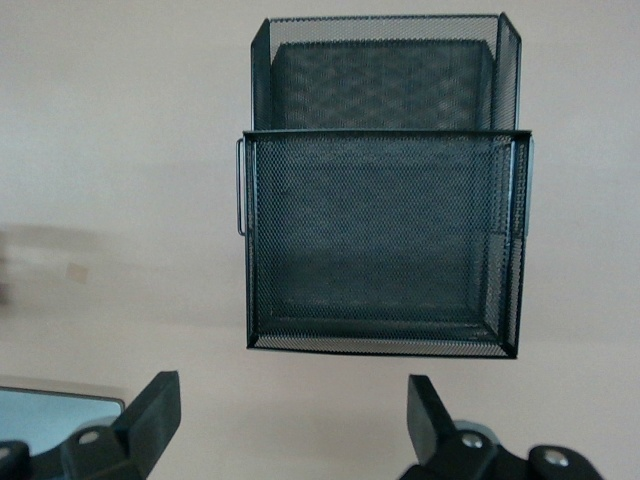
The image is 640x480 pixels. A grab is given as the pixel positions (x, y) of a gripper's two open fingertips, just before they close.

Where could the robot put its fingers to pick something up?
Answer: [[400, 270], [403, 359]]

